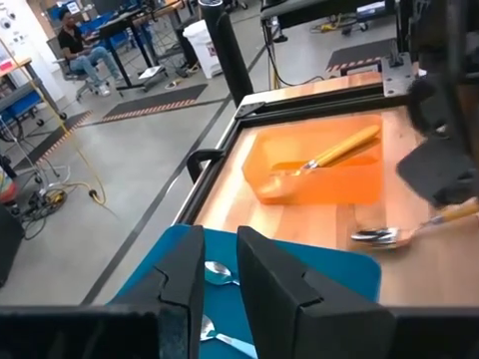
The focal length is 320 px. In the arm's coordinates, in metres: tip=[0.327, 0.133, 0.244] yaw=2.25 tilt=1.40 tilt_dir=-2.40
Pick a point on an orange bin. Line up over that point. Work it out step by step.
Orange bin: pixel (342, 183)
Where the gripper would land: below the image
Error right in the image ≈ 0.121 m
Error up in the image ≈ 0.277 m
Image right, in the arm's axes = (cos(yaw), sin(yaw)) = (cos(2.25), sin(2.25)) = (-0.628, 0.778)
Image up, in the arm's axes = (-sin(yaw), cos(yaw)) = (-0.778, -0.628)
Move = error right × image right + error up × image up = 0.121 × (-0.628, 0.778) + 0.277 × (-0.778, -0.628) = (-0.291, -0.080) m
Target = tip + move = (0.327, 0.133) + (-0.291, -0.080) = (0.036, 0.053) m
Length of the move = √((-0.291)² + (-0.080)²) = 0.302 m
Lined up before moving (within 0.02 m)? 0.302 ≥ 0.02, so no
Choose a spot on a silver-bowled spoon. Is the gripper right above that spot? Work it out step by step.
Silver-bowled spoon: pixel (210, 337)
Where the gripper would land: below the image
Error right in the image ≈ -0.083 m
Error up in the image ≈ 0.133 m
Image right, in the arm's axes = (cos(yaw), sin(yaw)) = (cos(2.25), sin(2.25)) = (-0.628, 0.778)
Image up, in the arm's axes = (-sin(yaw), cos(yaw)) = (-0.778, -0.628)
Move = error right × image right + error up × image up = -0.083 × (-0.628, 0.778) + 0.133 × (-0.778, -0.628) = (-0.051, -0.148) m
Target = tip + move = (0.327, 0.133) + (-0.051, -0.148) = (0.276, -0.015) m
Length of the move = √((-0.051)² + (-0.148)²) = 0.157 m
Lined up (within 0.02 m)? 0.157 ≥ 0.02, so no
